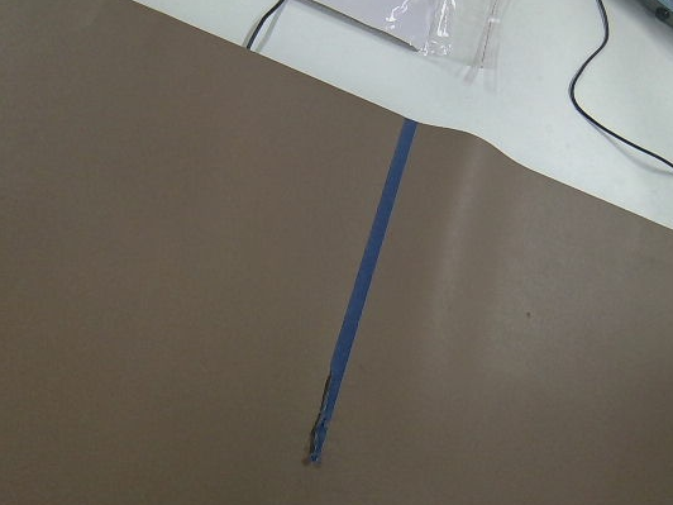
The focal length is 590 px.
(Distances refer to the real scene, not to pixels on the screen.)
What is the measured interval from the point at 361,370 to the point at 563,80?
1.443 ft

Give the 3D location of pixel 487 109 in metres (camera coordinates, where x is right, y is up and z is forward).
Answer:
(0.154, 0.146, 0.596)

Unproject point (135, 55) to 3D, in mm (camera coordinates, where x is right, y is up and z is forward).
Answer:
(-136, 134, 407)

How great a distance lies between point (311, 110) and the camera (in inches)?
16.75

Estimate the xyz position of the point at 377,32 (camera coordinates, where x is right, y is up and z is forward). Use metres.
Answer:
(0.041, 0.221, 0.593)

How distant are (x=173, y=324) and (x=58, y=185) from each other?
0.111 m

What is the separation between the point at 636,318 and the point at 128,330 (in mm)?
357

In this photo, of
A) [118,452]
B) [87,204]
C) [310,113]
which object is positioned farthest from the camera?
[310,113]

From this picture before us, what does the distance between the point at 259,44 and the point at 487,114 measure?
234 millimetres

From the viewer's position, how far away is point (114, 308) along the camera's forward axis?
0.349 metres

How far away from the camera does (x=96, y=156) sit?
37.7cm

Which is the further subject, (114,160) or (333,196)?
(333,196)

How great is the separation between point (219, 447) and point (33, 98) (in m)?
0.246

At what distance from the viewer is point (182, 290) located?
0.362 meters

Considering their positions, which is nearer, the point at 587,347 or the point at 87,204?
the point at 87,204

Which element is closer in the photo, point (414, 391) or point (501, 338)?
point (414, 391)

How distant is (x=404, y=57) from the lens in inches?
23.24

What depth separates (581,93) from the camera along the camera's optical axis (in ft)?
2.090

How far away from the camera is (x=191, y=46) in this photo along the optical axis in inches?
16.52

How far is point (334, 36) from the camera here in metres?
0.577

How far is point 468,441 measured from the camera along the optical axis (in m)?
0.372

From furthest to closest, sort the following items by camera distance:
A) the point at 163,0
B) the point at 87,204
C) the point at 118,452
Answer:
the point at 163,0 > the point at 87,204 > the point at 118,452

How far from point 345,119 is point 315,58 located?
0.160 meters
